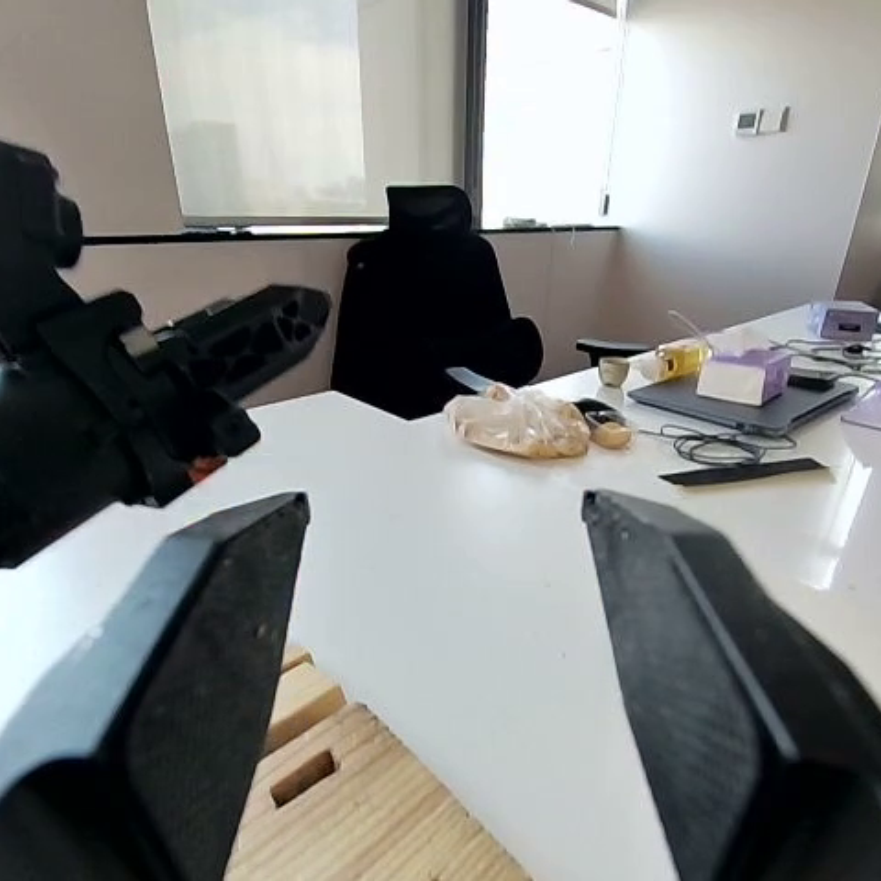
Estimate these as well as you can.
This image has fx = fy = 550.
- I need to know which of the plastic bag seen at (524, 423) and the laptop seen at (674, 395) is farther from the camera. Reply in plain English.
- The laptop is the farther one.
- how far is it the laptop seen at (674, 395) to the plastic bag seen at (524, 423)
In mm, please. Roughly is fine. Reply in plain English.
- roughly 316 mm
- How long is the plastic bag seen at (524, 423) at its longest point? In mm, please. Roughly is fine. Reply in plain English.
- 195 mm, roughly.
